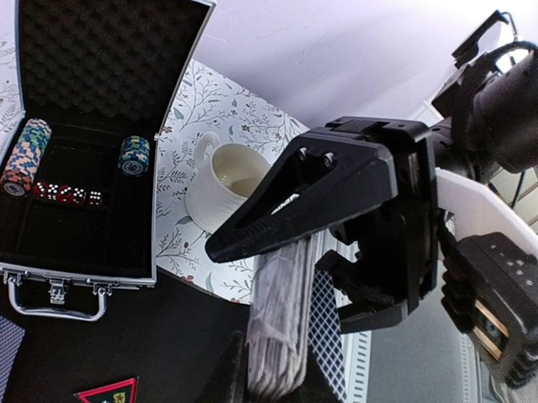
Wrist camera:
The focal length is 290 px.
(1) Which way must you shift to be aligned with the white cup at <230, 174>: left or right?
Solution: left
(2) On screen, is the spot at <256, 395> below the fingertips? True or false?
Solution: true
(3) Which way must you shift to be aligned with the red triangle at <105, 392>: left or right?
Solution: left
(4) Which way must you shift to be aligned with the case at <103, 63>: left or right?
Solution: left
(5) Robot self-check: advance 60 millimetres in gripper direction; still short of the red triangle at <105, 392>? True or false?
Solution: false
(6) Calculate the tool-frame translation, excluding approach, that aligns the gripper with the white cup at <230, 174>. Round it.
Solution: left: 5 centimetres and down: 5 centimetres
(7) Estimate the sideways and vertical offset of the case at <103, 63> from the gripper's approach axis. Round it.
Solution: left: 19 centimetres and up: 11 centimetres
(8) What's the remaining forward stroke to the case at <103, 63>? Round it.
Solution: around 24 centimetres
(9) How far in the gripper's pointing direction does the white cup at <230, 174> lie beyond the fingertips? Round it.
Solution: around 30 centimetres
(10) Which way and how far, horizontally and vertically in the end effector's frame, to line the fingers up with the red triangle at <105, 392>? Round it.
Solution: left: 15 centimetres and down: 16 centimetres
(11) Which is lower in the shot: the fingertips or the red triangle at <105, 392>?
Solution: the red triangle at <105, 392>
